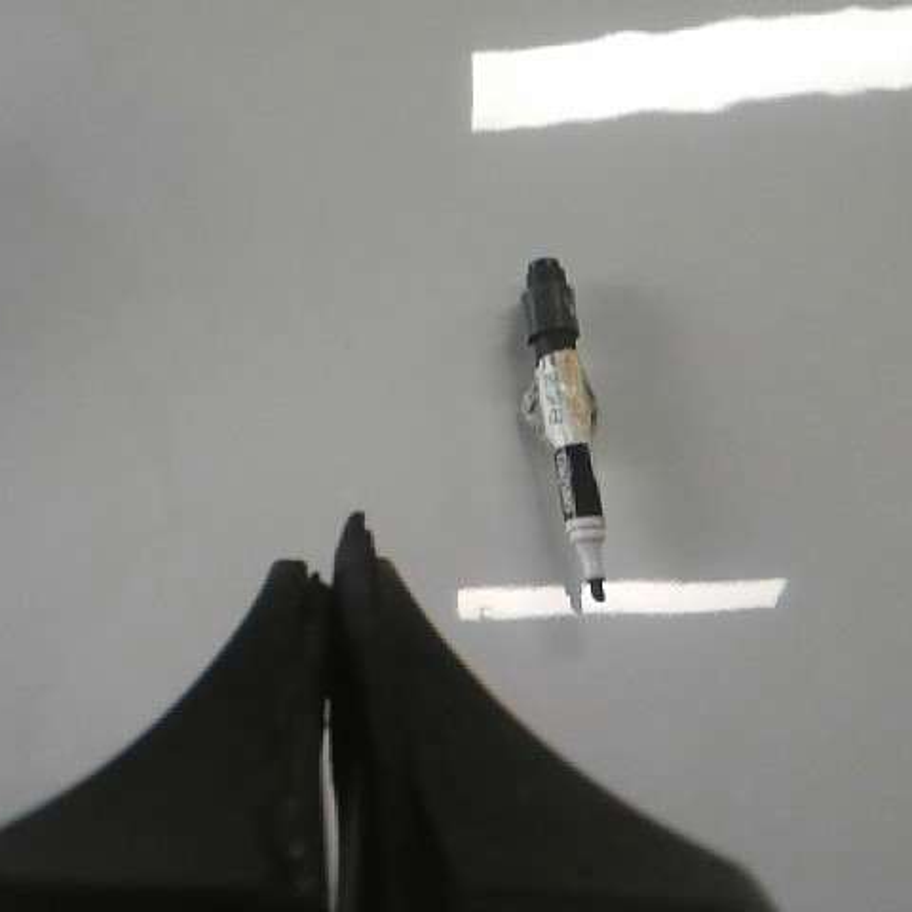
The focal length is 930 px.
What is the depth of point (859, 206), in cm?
40.3
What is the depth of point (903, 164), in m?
0.406
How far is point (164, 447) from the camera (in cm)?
39.4
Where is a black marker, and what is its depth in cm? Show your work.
Location: (559, 399)
Edge pixels: (540, 259), (577, 557)
Size in the image = sqrt((577 - 540)^2 + (557 - 259)^2) = 300 px
Real size: about 12.0 cm
Depth = focal length * real size / size in the image = 930 * 12.0 / 300 = 37.2 cm
